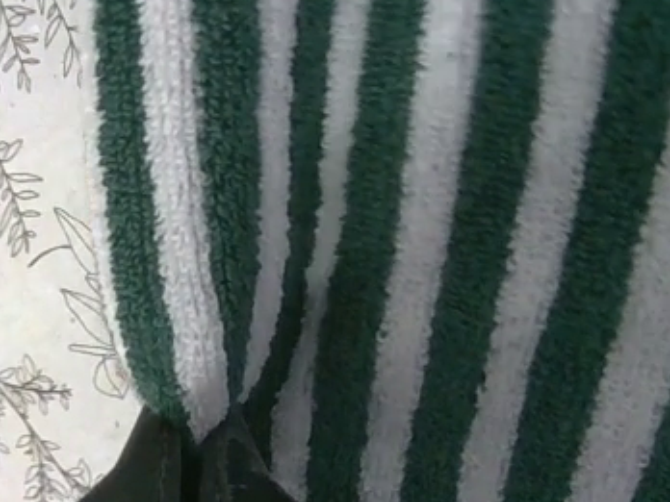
Seen from the camera, pixel (228, 243) lies at a depth of 12 cm.
Between pixel (588, 6) and pixel (85, 339), the lens is nearest to pixel (588, 6).
The distance from the camera to pixel (428, 295) is 14 cm.
The distance from the camera to pixel (615, 345) is 13 cm.
From where the picture was taken, pixel (287, 172) is about 14 cm away.
